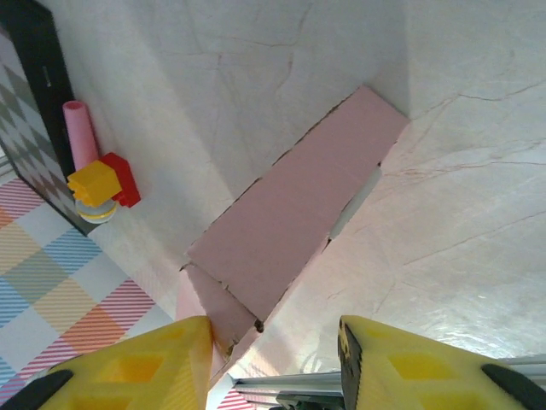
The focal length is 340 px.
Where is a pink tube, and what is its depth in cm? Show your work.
Pixel: (77, 115)
Endpoints: (69, 136), (92, 131)
Span in the image = √((92 − 69)² + (136 − 131)²) = 24 px
Real span ≈ 2.5 cm
Depth = focal length × real span ÷ span in the image = 340 × 2.5 ÷ 24 = 35.4 cm
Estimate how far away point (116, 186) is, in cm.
39.1
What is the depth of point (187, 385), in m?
0.070
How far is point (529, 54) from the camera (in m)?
0.128
